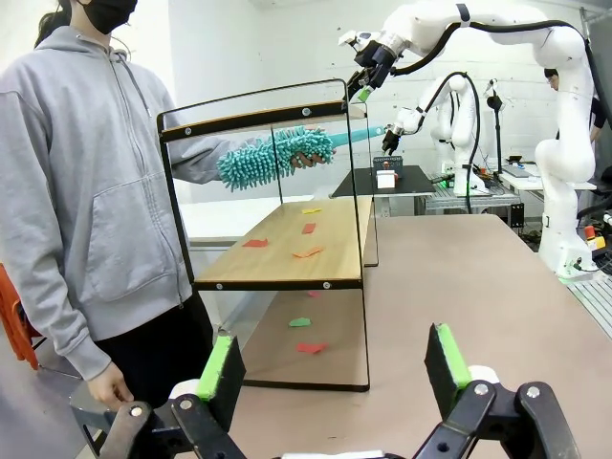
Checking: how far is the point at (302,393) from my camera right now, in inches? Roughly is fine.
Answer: Around 16 inches
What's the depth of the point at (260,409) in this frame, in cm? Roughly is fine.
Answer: Around 39 centimeters
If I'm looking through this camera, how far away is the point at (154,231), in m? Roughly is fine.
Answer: Around 0.59 meters
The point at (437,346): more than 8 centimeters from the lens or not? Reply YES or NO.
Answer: YES
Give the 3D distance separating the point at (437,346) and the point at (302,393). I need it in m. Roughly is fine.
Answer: Around 0.34 meters
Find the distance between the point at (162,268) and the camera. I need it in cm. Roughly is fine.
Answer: Around 60 centimeters
